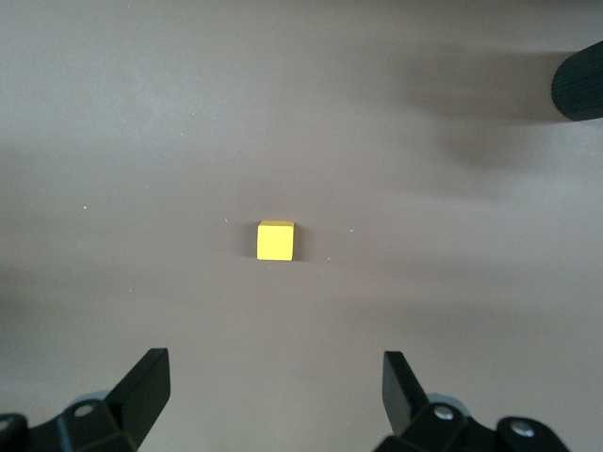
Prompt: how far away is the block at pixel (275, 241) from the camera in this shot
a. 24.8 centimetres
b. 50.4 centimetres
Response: b.

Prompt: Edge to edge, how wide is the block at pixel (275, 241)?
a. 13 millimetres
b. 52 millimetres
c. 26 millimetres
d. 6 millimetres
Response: b.

